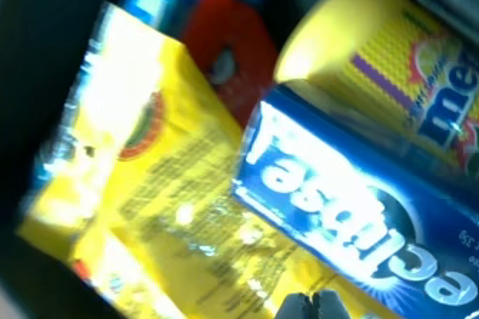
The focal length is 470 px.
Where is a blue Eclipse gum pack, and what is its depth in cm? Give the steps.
Location: (431, 243)
Endpoints: (340, 271), (421, 149)
Apparent span = √((421 − 340)² + (271 − 149)²) = 146 px
Actual span ≈ 3.9 cm
Distance = focal length × actual span / apparent span = 470 × 3.9 / 146 = 12.6 cm
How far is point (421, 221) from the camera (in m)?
0.12
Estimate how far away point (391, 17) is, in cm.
13.6
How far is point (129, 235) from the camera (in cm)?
15.8
